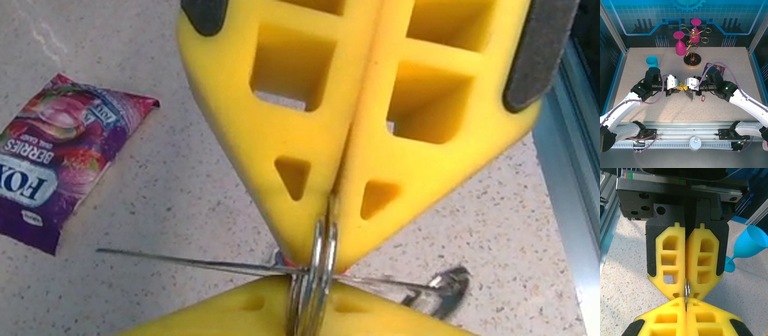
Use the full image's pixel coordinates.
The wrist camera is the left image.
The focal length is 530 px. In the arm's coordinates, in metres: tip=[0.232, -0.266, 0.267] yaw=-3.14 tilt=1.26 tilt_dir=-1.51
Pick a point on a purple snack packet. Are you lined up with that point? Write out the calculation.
Purple snack packet: at (53, 144)
Where the gripper would land if lowered straight down: (298, 305)
Gap right in the image ≈ -0.262 m
Gap up in the image ≈ 0.260 m
Image right, in the arm's axes = (cos(yaw), sin(yaw)) = (cos(-3.14), sin(-3.14)) = (-1.000, -0.002)
Image up, in the arm's axes = (-sin(yaw), cos(yaw)) = (0.002, -1.000)
Move = gap right × image right + gap up × image up = -0.262 × (-1.000, -0.002) + 0.260 × (0.002, -1.000) = (0.263, -0.259) m
Target = tip + move = (0.232, -0.266) + (0.263, -0.259) = (0.495, -0.525) m
Length of the move = √(0.263² + (-0.259)²) = 0.369 m
Lined up (within 0.02 m)? 0.369 ≥ 0.02, so no
